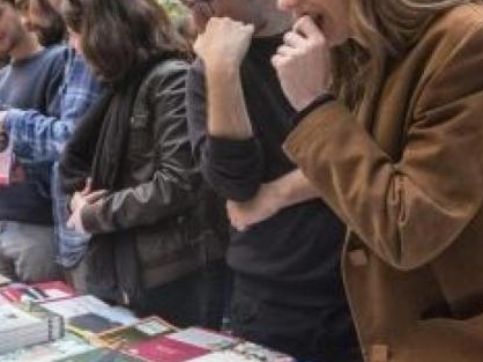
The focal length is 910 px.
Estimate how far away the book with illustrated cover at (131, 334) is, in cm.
210.9
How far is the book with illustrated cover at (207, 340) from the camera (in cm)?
204.9
